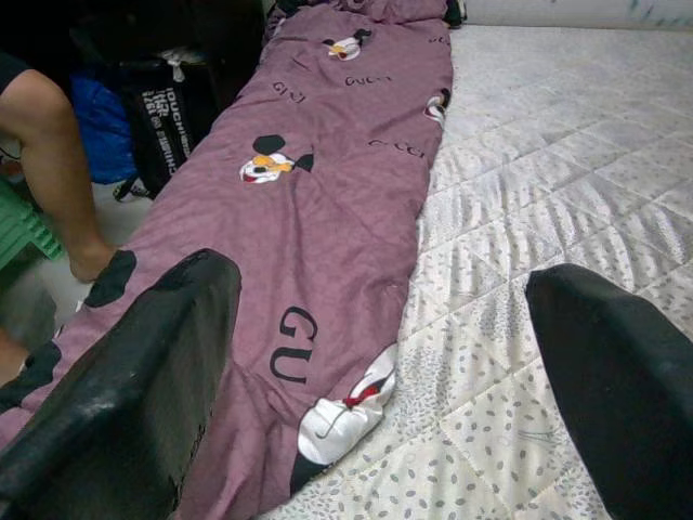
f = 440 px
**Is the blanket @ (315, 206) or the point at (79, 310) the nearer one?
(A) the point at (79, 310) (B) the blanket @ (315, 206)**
A

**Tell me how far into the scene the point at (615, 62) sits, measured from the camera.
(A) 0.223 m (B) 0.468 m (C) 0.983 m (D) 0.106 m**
C

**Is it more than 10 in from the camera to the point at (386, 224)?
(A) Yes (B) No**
A

